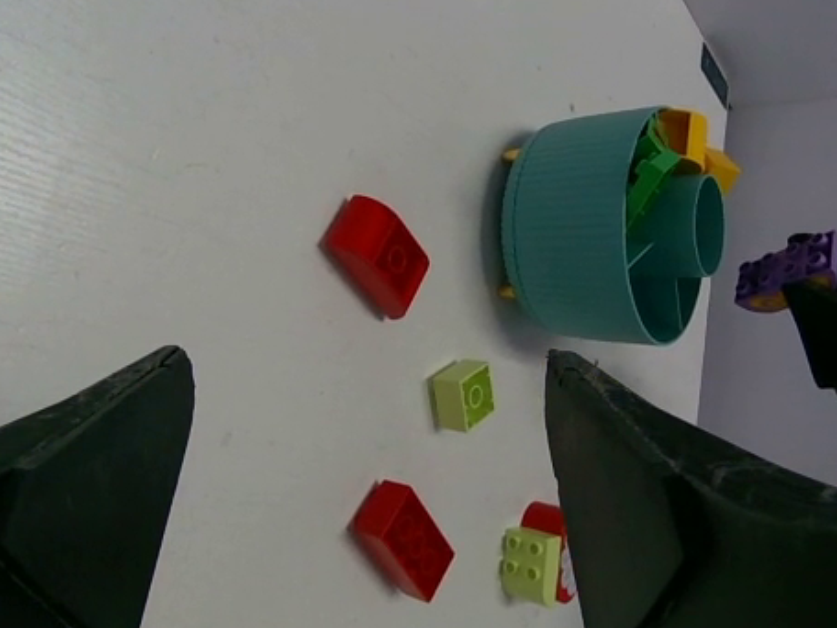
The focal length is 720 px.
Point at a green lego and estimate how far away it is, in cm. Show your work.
Pixel: (461, 392)
Edges: (457, 362), (467, 430)
Size in pixels = sqrt((467 - 457)^2 + (430 - 362)^2) = 69 px
True size: about 3.9 cm
Distance from the camera = focal length * true size / size in pixels = 720 * 3.9 / 69 = 40.7 cm
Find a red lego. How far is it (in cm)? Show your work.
Pixel: (395, 529)
Edges: (376, 562), (432, 521)
Size in pixels = sqrt((432 - 376)^2 + (562 - 521)^2) = 69 px
True size: about 3.6 cm
Distance from the camera = focal length * true size / size in pixels = 720 * 3.6 / 69 = 37.6 cm
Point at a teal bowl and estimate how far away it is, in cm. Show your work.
Pixel: (591, 281)
Edges: (613, 114), (613, 340)
Size in pixels = 340 - 114 = 226 px
True size: about 13.5 cm
Distance from the camera = focal length * true size / size in pixels = 720 * 13.5 / 226 = 43.0 cm
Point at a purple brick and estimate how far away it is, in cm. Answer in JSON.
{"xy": [812, 254], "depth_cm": 41.7}
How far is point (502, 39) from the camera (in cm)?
47.0
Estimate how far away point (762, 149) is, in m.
0.892
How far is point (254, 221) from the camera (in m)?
0.318
